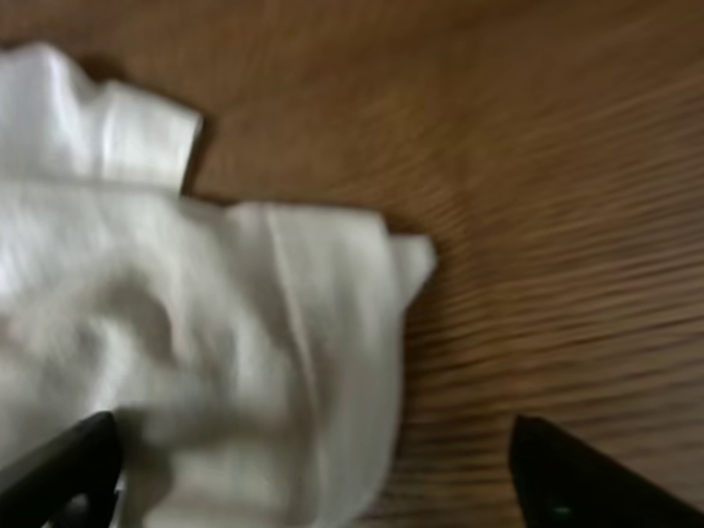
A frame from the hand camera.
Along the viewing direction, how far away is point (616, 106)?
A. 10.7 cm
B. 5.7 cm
A
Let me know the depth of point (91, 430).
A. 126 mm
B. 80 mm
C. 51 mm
B
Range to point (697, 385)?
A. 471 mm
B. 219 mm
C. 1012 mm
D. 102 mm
D
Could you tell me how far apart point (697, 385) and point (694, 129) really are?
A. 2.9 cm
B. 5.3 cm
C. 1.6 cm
B
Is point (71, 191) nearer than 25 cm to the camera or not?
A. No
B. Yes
B
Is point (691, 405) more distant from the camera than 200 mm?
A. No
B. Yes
A
